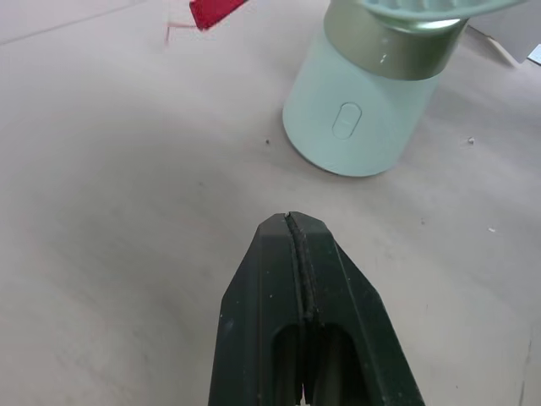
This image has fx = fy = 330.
To fit around the oval button, the fingers should spread 0.4 inches.
In this image, the depth of the oval button is roughly 6.7 inches.
The object referred to as the oval button is roughly 0.8 inches long.
